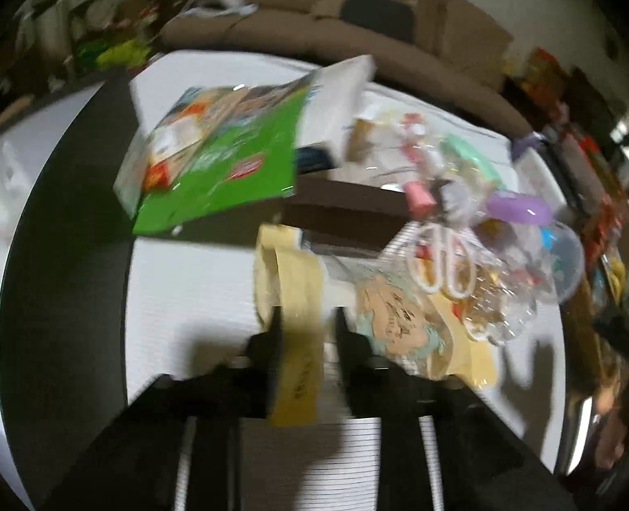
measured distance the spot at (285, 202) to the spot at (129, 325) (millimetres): 156
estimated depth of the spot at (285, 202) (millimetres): 159
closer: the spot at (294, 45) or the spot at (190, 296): spot at (190, 296)
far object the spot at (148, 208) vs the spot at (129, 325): spot at (148, 208)
